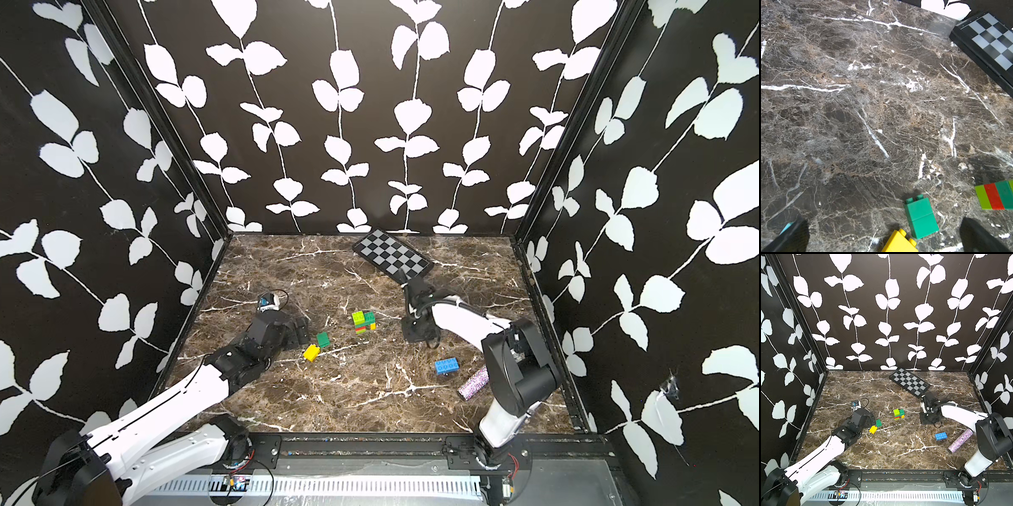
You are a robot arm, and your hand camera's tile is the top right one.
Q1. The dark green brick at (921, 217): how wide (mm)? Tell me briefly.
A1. The estimated width of the dark green brick at (921, 217) is 34 mm.

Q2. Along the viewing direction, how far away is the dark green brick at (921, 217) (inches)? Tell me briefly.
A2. Along the camera's viewing axis, the dark green brick at (921, 217) is 7.8 in out.

